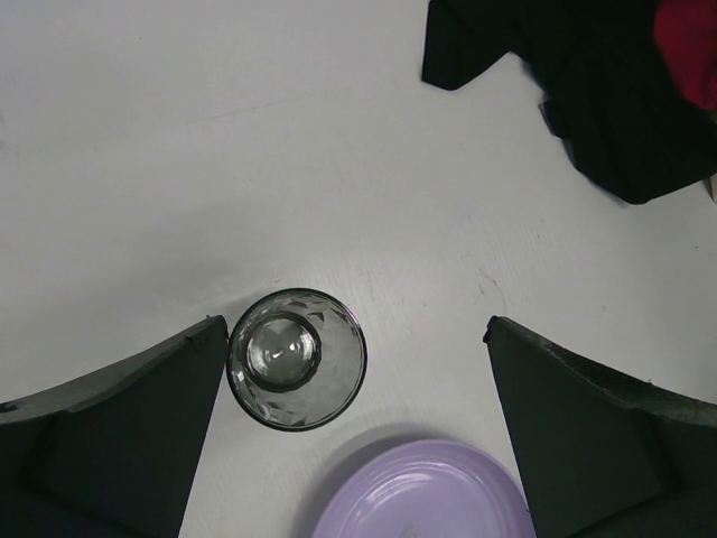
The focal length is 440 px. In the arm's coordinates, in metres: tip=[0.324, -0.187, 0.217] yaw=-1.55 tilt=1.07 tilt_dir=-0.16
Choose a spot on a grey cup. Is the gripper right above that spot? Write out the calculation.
Grey cup: pixel (297, 359)
Spot straight below the gripper: (279, 335)
Offset right in the image ≈ 0.015 m
Offset up in the image ≈ -0.017 m
Image right, in the arm's axes = (cos(yaw), sin(yaw)) = (cos(-1.55), sin(-1.55)) = (0.021, -1.000)
Image up, in the arm's axes = (-sin(yaw), cos(yaw)) = (1.000, 0.021)
Move = offset right * image right + offset up * image up = 0.015 * (0.021, -1.000) + (-0.017) * (1.000, 0.021) = (-0.017, -0.015) m
Goal = tip + move = (0.324, -0.187) + (-0.017, -0.015) = (0.307, -0.202) m
Distance to move = sqrt((-0.017)^2 + (-0.015)^2) = 0.023 m
Lined up (within 0.02 m)? 0.023 >= 0.02, so no
